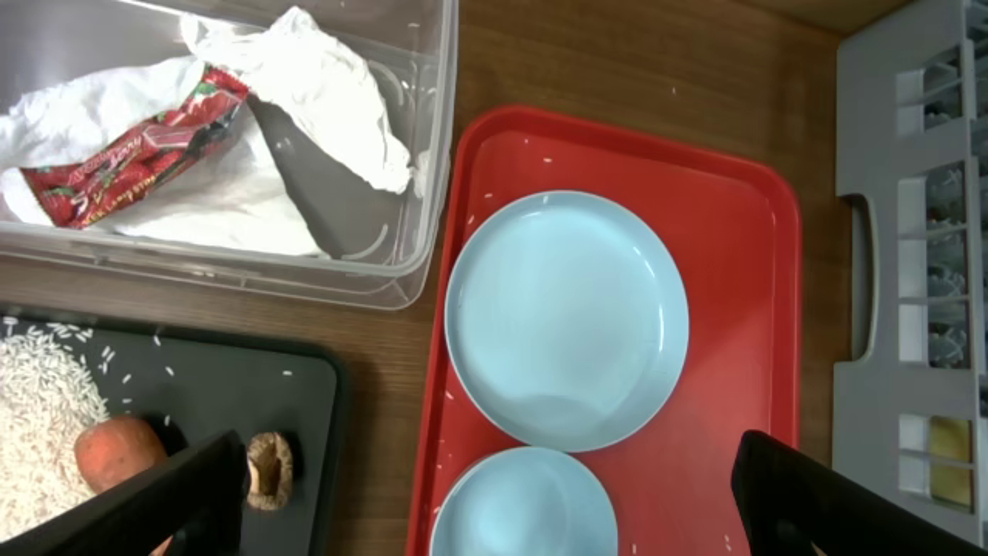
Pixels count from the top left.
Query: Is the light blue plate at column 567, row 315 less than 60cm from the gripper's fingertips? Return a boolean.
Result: true
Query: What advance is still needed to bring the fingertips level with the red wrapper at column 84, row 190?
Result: 19.9cm
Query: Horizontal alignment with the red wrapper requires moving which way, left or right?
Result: left
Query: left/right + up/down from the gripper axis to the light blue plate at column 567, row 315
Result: right 5.4cm, down 11.6cm
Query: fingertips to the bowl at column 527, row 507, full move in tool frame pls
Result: right 2.2cm, down 21.8cm, forward 16.8cm
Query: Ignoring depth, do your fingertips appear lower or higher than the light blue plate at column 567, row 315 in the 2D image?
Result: lower
